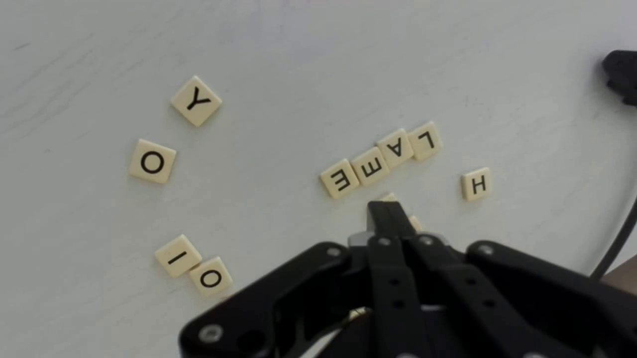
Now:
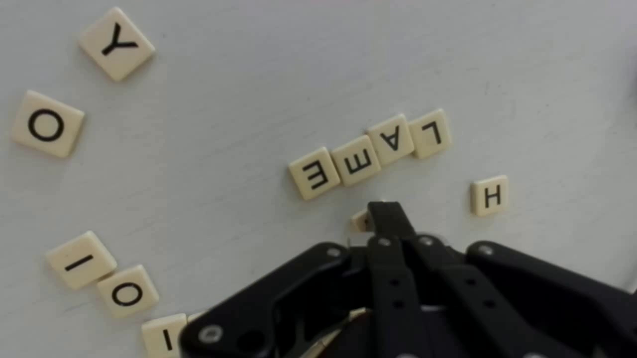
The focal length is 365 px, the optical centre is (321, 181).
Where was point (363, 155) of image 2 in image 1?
[375, 162]
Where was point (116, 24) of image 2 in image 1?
[196, 87]
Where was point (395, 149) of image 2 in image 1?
[399, 155]
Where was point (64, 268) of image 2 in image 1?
[167, 262]
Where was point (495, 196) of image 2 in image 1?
[481, 184]
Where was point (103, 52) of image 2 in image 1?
[188, 108]
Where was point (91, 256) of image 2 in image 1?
[185, 252]
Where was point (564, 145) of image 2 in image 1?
[534, 139]
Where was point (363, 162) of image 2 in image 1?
[375, 167]
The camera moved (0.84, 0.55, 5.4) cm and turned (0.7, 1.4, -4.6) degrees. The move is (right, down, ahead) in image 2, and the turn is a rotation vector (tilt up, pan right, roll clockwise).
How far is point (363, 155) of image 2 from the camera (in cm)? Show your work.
Same point in image 1: (375, 162)
Lens distortion: small
Without the rotation = (375, 162) rotated by (-0.7, -1.4, 4.6) degrees = (367, 171)
Disparity in y = 171 − 155 = 16 px
Pixels from centre = 171 − 181 = -10 px
Depth = (focal length × move down − pixels from centre × move ahead) / disparity = (365 × 0.55 − (-10) × 5.4) / 16 = (200.75 − (-54)) / 16 = 254.75 / 16 = 15.9 cm
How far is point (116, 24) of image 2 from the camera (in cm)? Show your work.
Same point in image 1: (196, 87)
Lens distortion: small
Without the rotation = (196, 87) rotated by (-0.7, -1.4, 4.6) degrees = (194, 81)
Disparity in x = 194 − 116 = 78 px
Pixels from centre = 194 − 321 = -127 px
Depth = (focal length × move right − pixels from centre × move ahead) / disparity = (365 × 0.84 − (-127) × 5.4) / 78 = (306.6 − (-685.8)) / 78 = 992.4 / 78 = 12.7 cm
